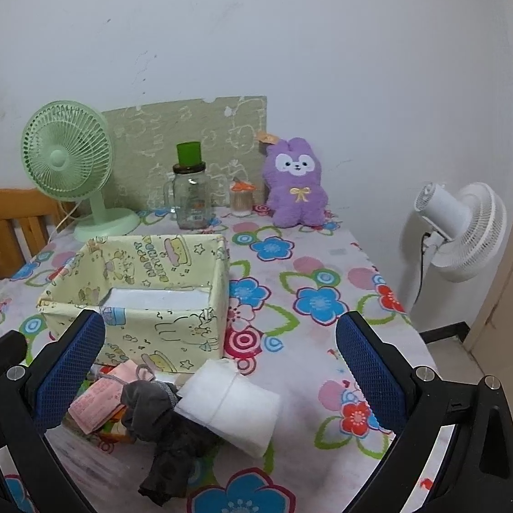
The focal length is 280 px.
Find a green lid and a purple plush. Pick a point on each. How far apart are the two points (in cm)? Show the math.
Green lid: at (188, 152), depth ≈ 56.0 cm
Purple plush: at (291, 170), depth ≈ 59.1 cm
Difference in the image plane ≈ 22.4 cm
Depth difference = 59.1 - 56.0 = 3.1 cm
Distance = sqrt(difference in the image plane^2 + depth difference^2) = sqrt(22.4^2 + 3.1^2) = 22.6 cm
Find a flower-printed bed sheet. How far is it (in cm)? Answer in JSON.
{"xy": [294, 279], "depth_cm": 42.6}
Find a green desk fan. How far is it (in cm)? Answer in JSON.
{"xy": [66, 142], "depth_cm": 45.8}
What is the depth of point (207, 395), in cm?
21.1
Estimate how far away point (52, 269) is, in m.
0.496
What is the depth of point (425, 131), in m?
0.615
